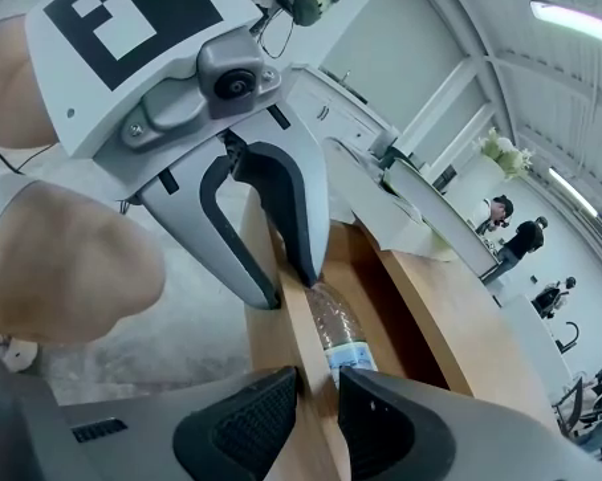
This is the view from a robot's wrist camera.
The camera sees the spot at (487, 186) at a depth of 36.8 centimeters.
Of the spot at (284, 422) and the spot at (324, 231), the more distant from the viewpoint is the spot at (324, 231).
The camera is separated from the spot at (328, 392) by 9.6 centimeters.
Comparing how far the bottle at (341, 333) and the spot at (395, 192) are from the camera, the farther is the spot at (395, 192).
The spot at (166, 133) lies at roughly 8.0 centimeters from the camera.
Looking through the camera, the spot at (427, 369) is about 20.7 centimeters away.
